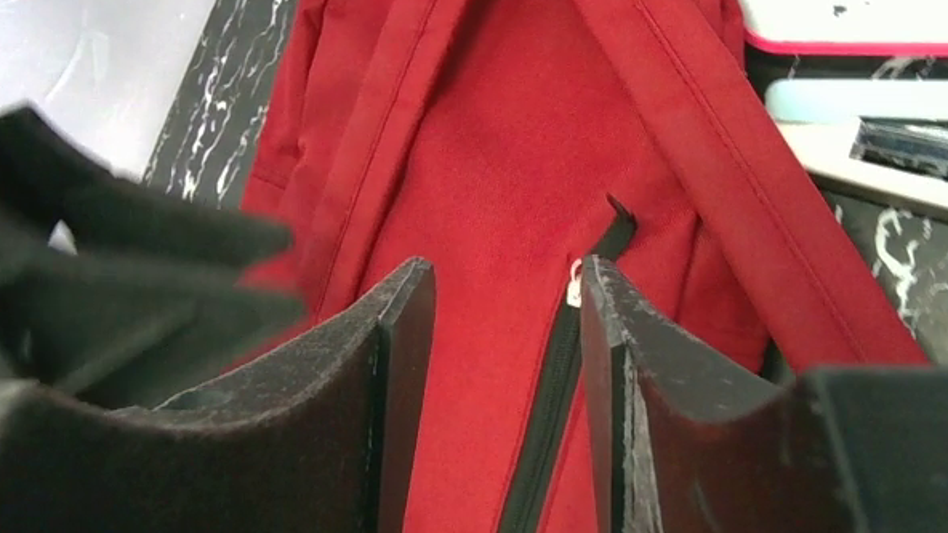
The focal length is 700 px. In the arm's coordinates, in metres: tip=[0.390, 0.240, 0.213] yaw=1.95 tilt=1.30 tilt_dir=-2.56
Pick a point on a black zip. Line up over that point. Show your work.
Black zip: pixel (561, 368)
Spot straight below the gripper: (784, 359)
Error right in the picture ≈ -0.065 m
Error up in the picture ≈ -0.005 m
Picture right, in the arm's axes = (cos(yaw), sin(yaw)) = (cos(1.95), sin(1.95)) = (-0.370, 0.929)
Picture up, in the arm's axes = (-sin(yaw), cos(yaw)) = (-0.929, -0.370)
Move = error right * picture right + error up * picture up = -0.065 * (-0.370, 0.929) + (-0.005) * (-0.929, -0.370) = (0.029, -0.059) m
Goal = tip + move = (0.390, 0.240) + (0.029, -0.059) = (0.419, 0.181) m
Length of the move = sqrt(0.029^2 + (-0.059)^2) = 0.066 m
Lined up before the move (within 0.02 m)? 0.066 >= 0.02, so no
